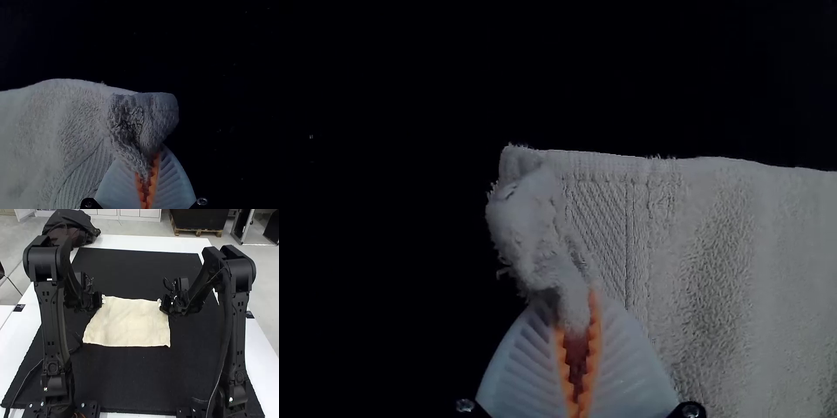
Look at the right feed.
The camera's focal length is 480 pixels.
(1) Is distance camera to pixel [816, 40] smaller than 500 mm?
1) Yes
2) No
Solution: 1
